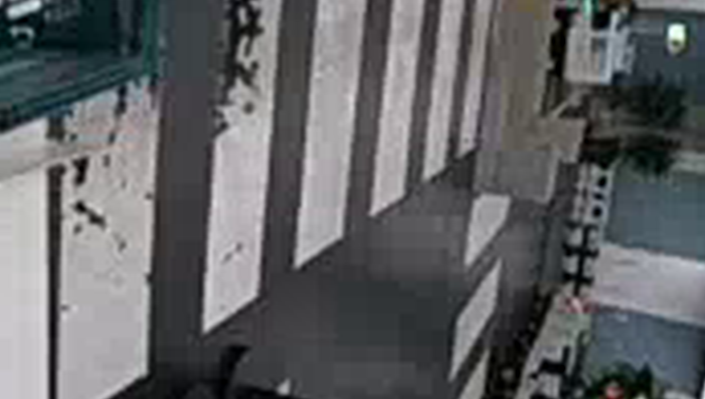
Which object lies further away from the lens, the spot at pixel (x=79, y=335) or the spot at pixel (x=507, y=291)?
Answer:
My answer is the spot at pixel (x=507, y=291).
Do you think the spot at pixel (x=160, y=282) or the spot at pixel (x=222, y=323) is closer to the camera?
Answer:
It looks like the spot at pixel (x=160, y=282) is nearer.
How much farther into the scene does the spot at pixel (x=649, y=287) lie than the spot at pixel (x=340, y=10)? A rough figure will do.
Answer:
Estimated 12.0 m.
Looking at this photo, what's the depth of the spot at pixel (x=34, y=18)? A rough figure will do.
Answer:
Looks like 0.5 m.
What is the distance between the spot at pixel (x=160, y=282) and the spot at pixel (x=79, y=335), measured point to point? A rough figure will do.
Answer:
roughly 0.4 m
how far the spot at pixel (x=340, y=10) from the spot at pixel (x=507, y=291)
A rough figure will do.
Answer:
It's about 6.9 m.
